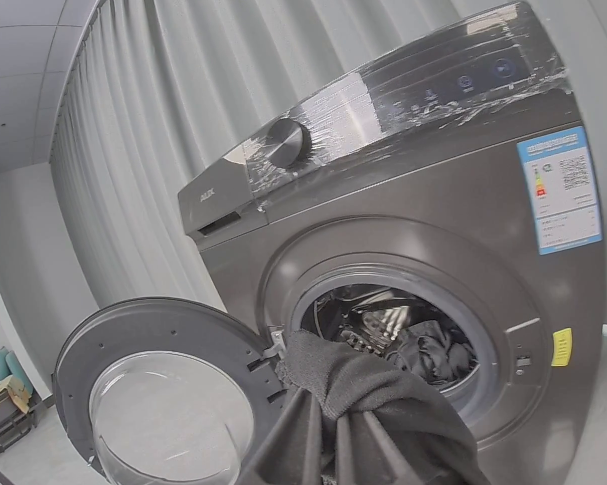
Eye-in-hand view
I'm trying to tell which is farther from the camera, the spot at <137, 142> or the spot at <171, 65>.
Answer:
The spot at <137, 142>.
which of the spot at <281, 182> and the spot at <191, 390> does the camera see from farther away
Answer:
The spot at <191, 390>.
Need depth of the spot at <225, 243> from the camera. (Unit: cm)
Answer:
44.0cm.
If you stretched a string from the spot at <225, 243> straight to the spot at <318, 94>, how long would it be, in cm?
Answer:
28.0cm.
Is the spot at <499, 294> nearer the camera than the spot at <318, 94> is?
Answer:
Yes.
